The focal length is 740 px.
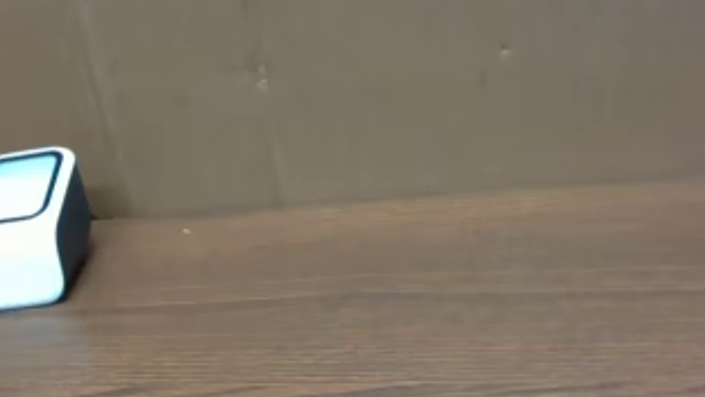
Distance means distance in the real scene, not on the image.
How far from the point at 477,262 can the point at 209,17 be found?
0.29 m

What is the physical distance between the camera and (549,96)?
60.4 cm

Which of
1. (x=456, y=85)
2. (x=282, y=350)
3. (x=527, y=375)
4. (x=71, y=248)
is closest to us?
(x=527, y=375)

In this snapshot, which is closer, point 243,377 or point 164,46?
point 243,377

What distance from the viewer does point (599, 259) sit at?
51.2cm

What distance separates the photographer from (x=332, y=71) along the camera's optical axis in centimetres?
61.3

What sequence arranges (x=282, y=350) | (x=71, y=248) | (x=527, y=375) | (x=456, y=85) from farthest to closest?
(x=456, y=85) → (x=71, y=248) → (x=282, y=350) → (x=527, y=375)

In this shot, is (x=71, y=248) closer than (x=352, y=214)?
Yes

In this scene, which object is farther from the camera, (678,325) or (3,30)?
(3,30)

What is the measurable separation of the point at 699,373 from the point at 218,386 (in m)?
0.26

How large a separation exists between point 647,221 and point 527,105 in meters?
0.13

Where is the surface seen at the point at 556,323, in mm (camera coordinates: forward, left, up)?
(449, -119, -74)

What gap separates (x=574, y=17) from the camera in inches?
22.76

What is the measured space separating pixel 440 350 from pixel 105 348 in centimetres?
22.1

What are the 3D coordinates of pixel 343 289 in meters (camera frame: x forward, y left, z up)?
(0.514, 0.008, -0.064)

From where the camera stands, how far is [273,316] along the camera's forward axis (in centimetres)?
48.9

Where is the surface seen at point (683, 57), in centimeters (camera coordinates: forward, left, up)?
(58.2, -24.2, 10.3)

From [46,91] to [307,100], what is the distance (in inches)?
9.50

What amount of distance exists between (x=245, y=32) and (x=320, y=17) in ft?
0.21

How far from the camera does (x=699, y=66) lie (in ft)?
1.92

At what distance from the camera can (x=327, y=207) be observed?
65.2cm

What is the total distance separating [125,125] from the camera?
0.65 m

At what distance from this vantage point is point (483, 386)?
399mm
